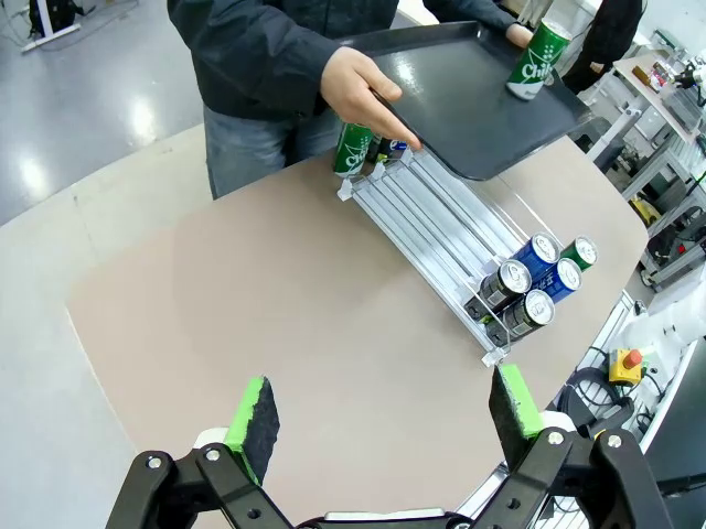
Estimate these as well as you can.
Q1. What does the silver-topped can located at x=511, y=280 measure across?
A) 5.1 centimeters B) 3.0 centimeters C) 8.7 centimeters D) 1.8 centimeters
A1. A

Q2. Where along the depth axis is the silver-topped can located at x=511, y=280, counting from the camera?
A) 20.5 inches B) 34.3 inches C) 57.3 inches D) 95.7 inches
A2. A

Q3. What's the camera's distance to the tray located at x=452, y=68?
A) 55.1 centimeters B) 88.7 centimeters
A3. A

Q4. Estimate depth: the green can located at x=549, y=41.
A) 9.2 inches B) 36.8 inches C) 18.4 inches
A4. C

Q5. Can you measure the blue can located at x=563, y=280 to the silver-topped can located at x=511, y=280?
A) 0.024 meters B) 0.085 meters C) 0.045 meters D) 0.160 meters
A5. B

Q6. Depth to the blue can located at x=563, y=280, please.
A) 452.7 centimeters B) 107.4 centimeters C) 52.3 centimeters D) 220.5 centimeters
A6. C

